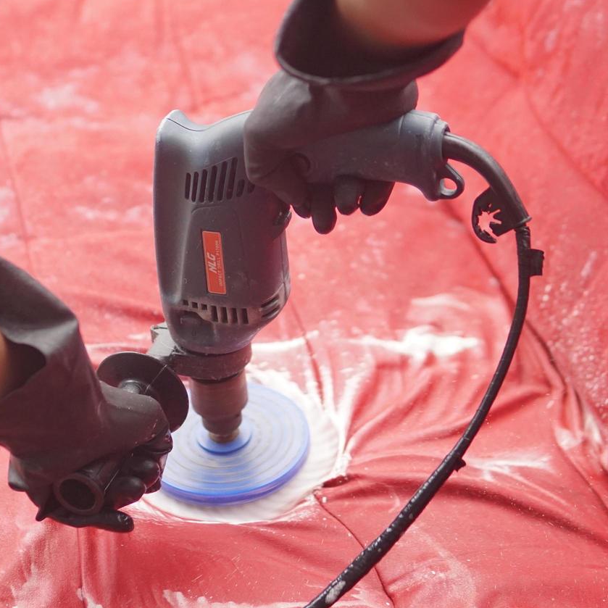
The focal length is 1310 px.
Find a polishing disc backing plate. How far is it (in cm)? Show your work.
Position in the image: (240, 456)
Endpoints: (162, 490), (305, 422)
Size in pixels = sqrt((305 - 162)^2 + (490 - 422)^2) = 158 px
Actual size ≈ 12.6 cm
Depth = focal length * actual size / size in pixels = 1310 * 12.6 / 158 = 104.5 cm
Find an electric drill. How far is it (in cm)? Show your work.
Position in the image: (252, 280)
Endpoints: (70, 508), (415, 110)
Size in pixels = sqrt((415 - 70)^2 + (508 - 110)^2) = 527 px
Actual size ≈ 37.3 cm
Depth = focal length * actual size / size in pixels = 1310 * 37.3 / 527 = 92.7 cm
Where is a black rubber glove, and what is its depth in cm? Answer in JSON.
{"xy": [54, 396], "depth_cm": 78.8}
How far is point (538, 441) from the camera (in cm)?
105.5
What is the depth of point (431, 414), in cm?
108.5
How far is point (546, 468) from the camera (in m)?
1.03
